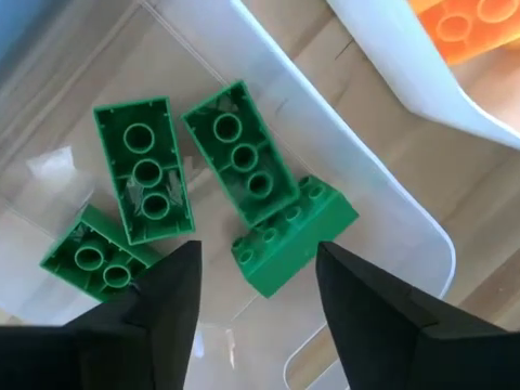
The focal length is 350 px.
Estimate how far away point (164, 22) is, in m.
0.162
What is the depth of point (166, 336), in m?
0.063
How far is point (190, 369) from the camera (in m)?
0.233
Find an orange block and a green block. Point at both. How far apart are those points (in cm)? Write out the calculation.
Orange block: pixel (472, 26), depth ≈ 14.8 cm
Green block: pixel (226, 128), depth ≈ 15.9 cm
Offset in the image plane ≈ 11.3 cm
Depth offset = 15.9 - 14.8 = 1.1 cm
Total distance = √(offset in the image plane² + depth offset²) = √(11.3² + 1.1²) = 11.4 cm
